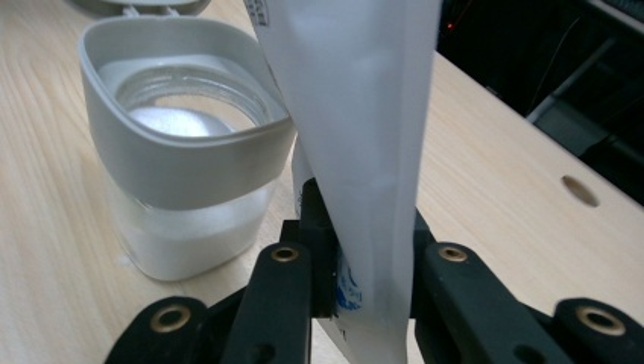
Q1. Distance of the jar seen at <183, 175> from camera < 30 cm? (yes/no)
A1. yes

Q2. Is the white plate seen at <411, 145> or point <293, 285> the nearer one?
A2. not in frame

